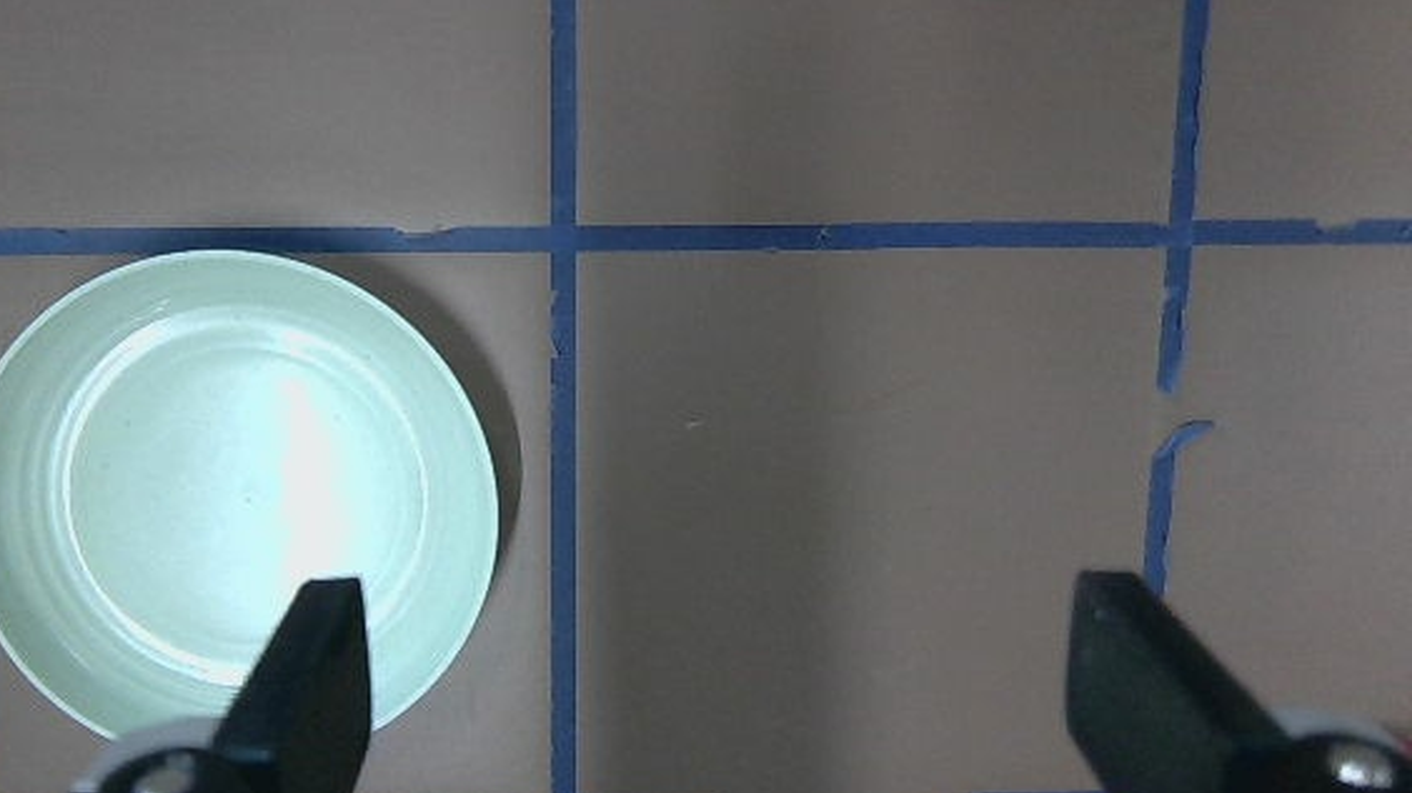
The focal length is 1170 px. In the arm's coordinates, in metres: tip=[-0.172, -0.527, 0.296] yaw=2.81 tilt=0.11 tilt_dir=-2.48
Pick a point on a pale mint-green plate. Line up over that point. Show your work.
Pale mint-green plate: at (224, 489)
Where the gripper would land: (634, 335)
Error right in the image ≈ -0.161 m
Error up in the image ≈ -0.058 m
Image right, in the arm's axes = (cos(yaw), sin(yaw)) = (cos(2.81), sin(2.81)) = (-0.946, 0.326)
Image up, in the arm's axes = (-sin(yaw), cos(yaw)) = (-0.326, -0.946)
Move = error right × image right + error up × image up = -0.161 × (-0.946, 0.326) + (-0.058) × (-0.326, -0.946) = (0.171, 0.002) m
Target = tip + move = (-0.172, -0.527) + (0.171, 0.002) = (-0.001, -0.525) m
Length of the move = √(0.171² + 0.002²) = 0.171 m
Already lined up (within 0.02 m)? 0.171 ≥ 0.02, so no
